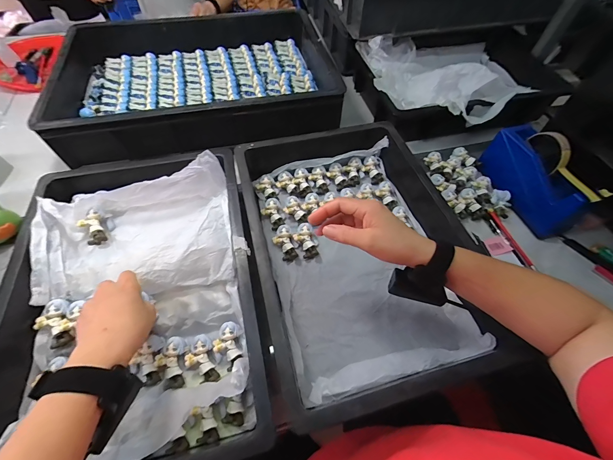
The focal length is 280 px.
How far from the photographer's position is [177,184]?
0.433 metres

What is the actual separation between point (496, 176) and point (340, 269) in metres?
0.387

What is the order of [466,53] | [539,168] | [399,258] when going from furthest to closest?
1. [466,53]
2. [539,168]
3. [399,258]

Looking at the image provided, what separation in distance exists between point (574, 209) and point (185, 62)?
0.899 metres

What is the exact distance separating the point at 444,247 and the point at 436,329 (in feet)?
0.516

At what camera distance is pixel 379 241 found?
1.031 ft

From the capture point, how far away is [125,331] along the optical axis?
28.9 centimetres

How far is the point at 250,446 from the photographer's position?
27.2 cm

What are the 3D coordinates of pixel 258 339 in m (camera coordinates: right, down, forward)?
(-0.057, 0.130, 0.331)

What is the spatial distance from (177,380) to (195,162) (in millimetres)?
313

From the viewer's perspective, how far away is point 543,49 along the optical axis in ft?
2.497

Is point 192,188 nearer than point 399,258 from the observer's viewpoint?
No

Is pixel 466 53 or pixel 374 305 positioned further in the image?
pixel 466 53

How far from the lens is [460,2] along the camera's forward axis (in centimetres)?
62.7

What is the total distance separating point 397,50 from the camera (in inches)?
29.03

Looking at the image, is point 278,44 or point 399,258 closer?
point 399,258

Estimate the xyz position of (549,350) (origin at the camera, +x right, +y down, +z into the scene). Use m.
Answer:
(0.258, 0.128, 0.297)

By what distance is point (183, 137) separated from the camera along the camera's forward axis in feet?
2.065

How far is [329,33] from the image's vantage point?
33.97 inches

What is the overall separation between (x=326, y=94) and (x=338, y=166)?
14.7 centimetres

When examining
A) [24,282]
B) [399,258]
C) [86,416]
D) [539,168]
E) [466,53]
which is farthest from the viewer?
[466,53]

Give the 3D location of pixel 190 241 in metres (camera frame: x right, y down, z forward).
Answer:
(-0.176, 0.017, 0.422)

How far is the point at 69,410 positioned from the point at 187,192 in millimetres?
310
